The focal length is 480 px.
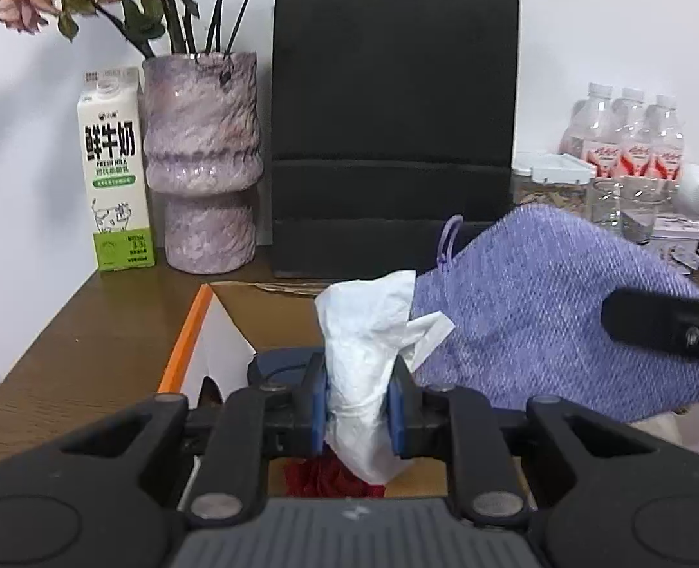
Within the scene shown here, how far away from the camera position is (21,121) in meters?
0.543

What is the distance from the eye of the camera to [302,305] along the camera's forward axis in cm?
36.2

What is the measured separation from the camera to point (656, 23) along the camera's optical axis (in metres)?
0.514

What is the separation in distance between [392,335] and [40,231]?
68.1cm

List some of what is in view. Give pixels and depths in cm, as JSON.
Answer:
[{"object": "crumpled white tissue", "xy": [370, 332], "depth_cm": 13.9}, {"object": "black paper bag", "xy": [396, 107], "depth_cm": 46.3}, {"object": "milk carton", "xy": [116, 171], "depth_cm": 48.9}]

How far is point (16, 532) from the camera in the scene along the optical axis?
1.82 inches

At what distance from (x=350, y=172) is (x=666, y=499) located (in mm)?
462

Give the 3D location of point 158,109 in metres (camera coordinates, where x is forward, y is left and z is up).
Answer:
(0.444, 0.198, 0.176)

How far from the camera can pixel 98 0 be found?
1.306ft

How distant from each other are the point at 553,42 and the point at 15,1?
2.026 feet

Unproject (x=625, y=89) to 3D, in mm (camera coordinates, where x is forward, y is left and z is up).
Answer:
(541, -380, 260)

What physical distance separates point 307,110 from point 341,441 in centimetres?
40.0

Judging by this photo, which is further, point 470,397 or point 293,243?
point 293,243

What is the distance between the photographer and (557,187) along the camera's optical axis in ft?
1.656

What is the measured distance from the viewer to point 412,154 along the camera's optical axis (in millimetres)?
483

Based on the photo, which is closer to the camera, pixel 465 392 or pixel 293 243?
pixel 465 392

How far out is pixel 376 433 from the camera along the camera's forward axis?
0.125 metres

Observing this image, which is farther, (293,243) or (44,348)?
(293,243)
